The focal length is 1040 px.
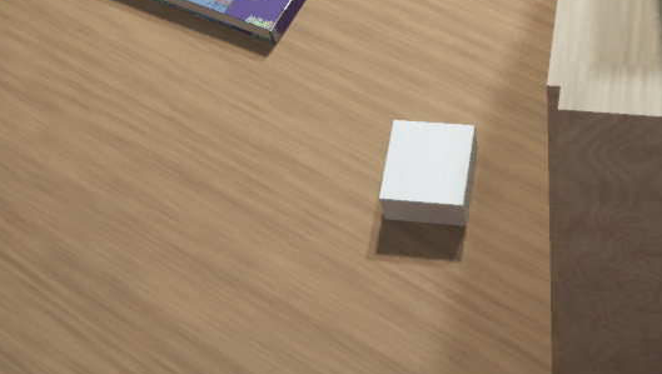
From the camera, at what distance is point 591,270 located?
0.339m

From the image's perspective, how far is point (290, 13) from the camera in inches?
25.01

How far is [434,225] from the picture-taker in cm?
55.7

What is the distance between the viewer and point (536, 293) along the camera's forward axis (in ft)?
1.731

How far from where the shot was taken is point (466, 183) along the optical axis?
53.8cm

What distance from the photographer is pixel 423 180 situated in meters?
0.543

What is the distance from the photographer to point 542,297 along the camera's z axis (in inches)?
20.71
